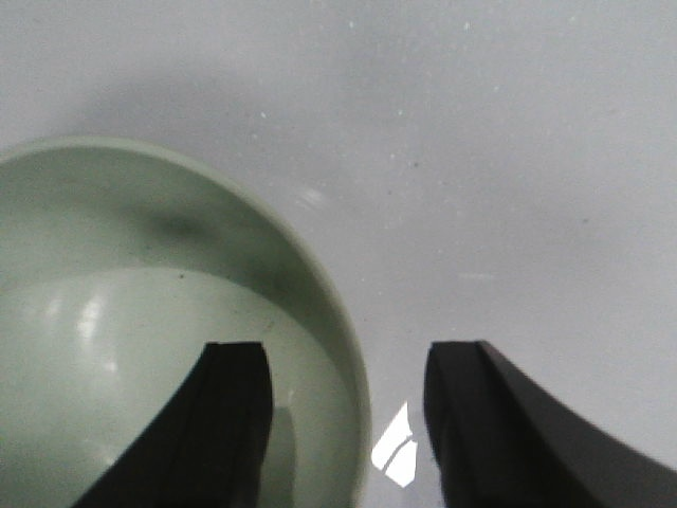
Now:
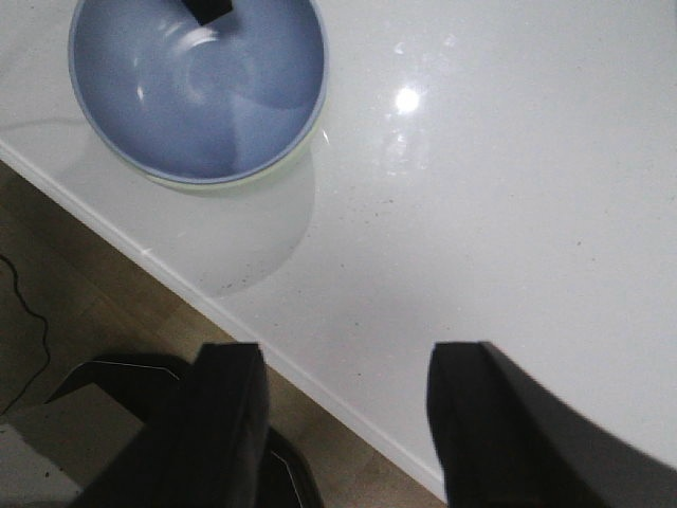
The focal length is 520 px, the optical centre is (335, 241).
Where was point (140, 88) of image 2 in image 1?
out of view
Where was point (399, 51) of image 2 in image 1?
[513, 133]
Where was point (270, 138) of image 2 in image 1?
hidden
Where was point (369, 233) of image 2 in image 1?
out of view
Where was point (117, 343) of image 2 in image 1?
hidden
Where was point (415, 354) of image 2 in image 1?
out of view
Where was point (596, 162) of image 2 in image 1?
out of view
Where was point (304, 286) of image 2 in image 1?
out of view
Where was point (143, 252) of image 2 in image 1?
out of view
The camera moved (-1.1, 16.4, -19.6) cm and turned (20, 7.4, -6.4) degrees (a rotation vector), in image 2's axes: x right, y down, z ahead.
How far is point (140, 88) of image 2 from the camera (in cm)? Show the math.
In image 1: out of view, so can't triangulate
Depth ≈ 31.8 cm
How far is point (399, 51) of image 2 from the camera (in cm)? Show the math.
In image 1: (513, 133)
Lens distortion: small
With the camera's turn undone = (513, 133) rotated by (-20, -7.4, 6.4) degrees = (440, 333)
Parallax in y = 333 - 51 = 282 px
Pixels from centre = 333 - 241 = 92 px
Depth = (focal length · move down - pixels from centre · move ahead) / parallax = (520 · 16.4 - 92 · (-19.6)) / 282 = (8528 - (-1803.2)) / 282 = 10331.2 / 282 = 36.6 cm
